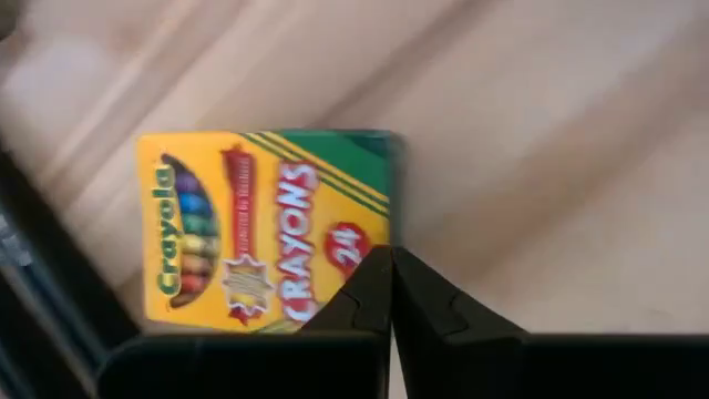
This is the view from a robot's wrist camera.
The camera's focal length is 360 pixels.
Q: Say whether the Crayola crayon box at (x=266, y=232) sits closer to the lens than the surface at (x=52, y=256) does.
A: Yes.
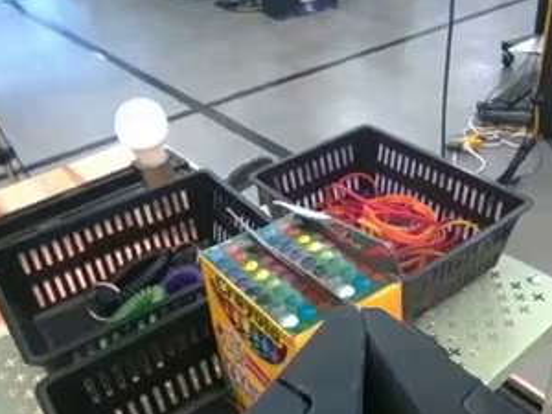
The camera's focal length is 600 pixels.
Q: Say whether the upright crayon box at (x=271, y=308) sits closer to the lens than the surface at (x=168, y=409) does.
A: Yes.
